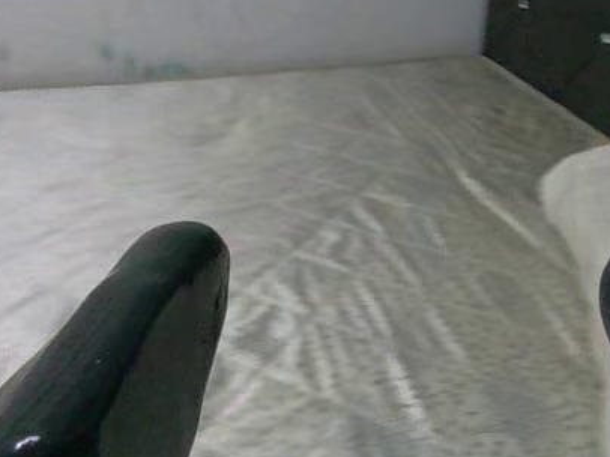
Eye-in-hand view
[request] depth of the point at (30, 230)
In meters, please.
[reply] About 0.818 meters from the camera.
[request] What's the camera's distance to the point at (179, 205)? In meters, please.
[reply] 0.868 meters.
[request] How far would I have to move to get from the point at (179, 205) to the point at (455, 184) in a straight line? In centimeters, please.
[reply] My estimate is 40.5 centimeters.
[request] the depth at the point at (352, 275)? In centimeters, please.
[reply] It's about 73.4 centimeters away.
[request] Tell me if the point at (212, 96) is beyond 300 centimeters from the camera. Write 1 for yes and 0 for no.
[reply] 0
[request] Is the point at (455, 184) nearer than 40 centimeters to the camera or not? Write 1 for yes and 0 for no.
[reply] 0
